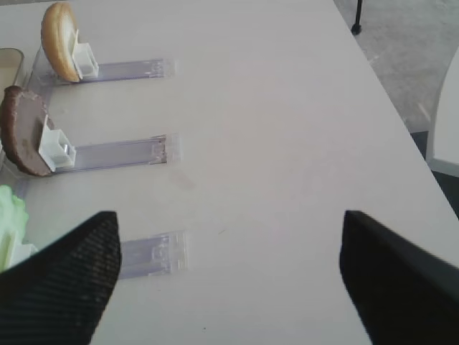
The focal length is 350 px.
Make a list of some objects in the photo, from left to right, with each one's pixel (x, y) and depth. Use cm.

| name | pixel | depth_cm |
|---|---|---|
| beige tray | [12, 72] | 48.9 |
| clear plastic strip | [21, 187] | 37.7 |
| toy burger bun | [23, 113] | 33.5 |
| clear plastic strip | [42, 79] | 48.0 |
| toy burger bun | [59, 28] | 41.4 |
| clear plastic strip | [161, 149] | 41.1 |
| clear plastic strip | [162, 254] | 33.5 |

